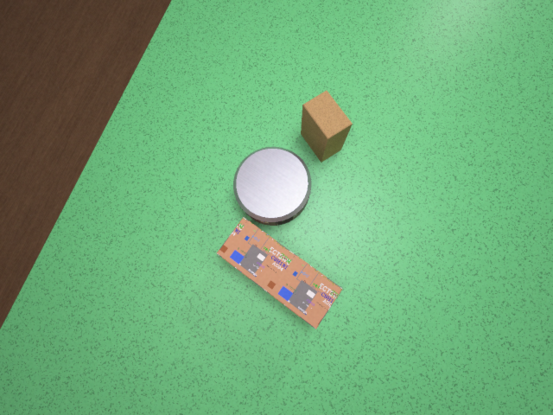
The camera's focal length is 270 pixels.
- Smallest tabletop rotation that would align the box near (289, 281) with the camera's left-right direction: 36 deg
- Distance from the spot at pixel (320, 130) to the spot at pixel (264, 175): 74 millimeters
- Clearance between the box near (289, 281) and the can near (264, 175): 5 millimeters
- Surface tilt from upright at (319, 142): 0 deg
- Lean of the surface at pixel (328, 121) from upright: 90 deg
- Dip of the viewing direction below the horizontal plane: 78 deg
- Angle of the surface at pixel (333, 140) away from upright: 1 deg
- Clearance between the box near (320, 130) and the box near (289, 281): 108 millimeters
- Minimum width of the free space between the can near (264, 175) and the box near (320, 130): 24 millimeters
